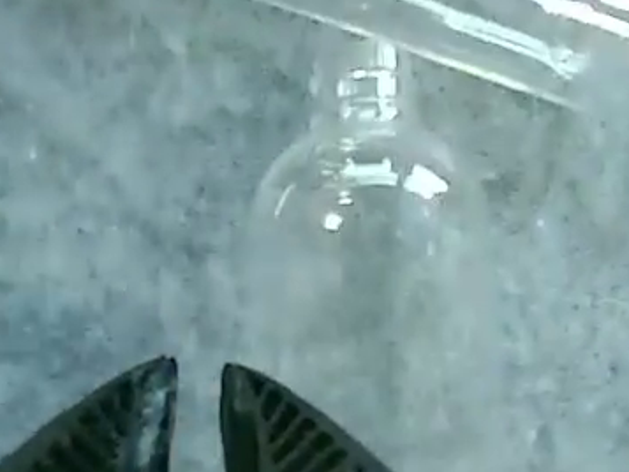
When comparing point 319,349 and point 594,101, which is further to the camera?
point 594,101

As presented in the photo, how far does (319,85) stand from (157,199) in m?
0.045

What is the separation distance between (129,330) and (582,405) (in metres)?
0.097

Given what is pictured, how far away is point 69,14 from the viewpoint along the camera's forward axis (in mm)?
166

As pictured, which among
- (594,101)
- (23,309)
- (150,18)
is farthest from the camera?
(594,101)

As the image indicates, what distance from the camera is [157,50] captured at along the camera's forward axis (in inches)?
6.64

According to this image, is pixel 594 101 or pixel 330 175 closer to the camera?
pixel 330 175

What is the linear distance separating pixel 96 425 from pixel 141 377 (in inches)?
0.44

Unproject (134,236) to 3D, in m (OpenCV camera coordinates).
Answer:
(-0.036, 0.000, 0.158)

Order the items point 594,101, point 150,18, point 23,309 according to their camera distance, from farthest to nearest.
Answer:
point 594,101 → point 150,18 → point 23,309

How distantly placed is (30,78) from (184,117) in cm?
3.2

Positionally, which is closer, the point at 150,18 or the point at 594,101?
the point at 150,18

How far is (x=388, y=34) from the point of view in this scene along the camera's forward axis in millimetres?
184

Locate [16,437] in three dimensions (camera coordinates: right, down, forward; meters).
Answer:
(-0.055, 0.037, 0.143)

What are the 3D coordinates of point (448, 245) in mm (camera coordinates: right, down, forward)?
(29, 2, 175)

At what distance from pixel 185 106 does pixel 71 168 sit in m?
0.028

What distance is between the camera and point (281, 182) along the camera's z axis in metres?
0.169

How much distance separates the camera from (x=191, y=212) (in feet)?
0.531

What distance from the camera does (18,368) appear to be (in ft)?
0.479

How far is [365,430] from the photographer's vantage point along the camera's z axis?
16.1cm

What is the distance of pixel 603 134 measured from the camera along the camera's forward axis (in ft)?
0.631

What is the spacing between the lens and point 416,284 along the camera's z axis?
0.561ft
